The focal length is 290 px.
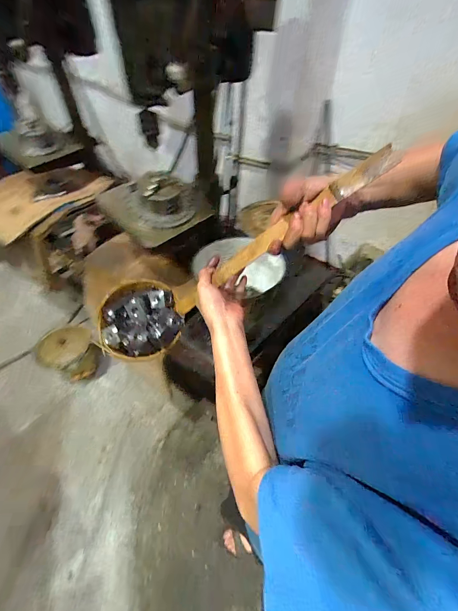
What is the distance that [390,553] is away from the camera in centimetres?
15.7

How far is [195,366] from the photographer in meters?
0.870

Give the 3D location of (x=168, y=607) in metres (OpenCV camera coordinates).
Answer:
(-0.208, 1.028, 0.980)

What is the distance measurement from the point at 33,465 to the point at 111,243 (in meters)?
1.078

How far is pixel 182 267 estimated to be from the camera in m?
1.073

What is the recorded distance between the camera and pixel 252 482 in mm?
299

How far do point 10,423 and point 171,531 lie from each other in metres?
0.915

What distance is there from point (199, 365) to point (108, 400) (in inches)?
34.18

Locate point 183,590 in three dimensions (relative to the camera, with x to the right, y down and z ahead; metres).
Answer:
(-0.161, 0.999, 1.008)

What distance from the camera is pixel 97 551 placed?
41.63 inches

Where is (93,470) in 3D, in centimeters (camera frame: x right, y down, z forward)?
(-59.2, 71.6, 124.6)

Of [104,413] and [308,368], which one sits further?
[104,413]

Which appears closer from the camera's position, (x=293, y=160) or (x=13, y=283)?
(x=293, y=160)

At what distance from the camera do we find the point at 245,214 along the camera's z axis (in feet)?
3.395

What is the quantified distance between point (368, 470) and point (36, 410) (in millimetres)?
1669

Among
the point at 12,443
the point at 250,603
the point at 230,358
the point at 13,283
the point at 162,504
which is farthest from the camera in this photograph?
the point at 13,283

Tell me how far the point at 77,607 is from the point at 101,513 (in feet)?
0.859

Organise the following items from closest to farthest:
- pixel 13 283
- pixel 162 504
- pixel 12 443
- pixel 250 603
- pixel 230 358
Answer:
pixel 230 358 → pixel 250 603 → pixel 162 504 → pixel 12 443 → pixel 13 283

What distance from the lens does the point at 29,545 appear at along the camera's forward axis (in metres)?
1.130

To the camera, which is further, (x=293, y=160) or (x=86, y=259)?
(x=293, y=160)

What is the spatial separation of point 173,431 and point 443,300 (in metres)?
1.351

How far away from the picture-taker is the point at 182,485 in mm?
1202

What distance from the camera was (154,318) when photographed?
1.560 ft
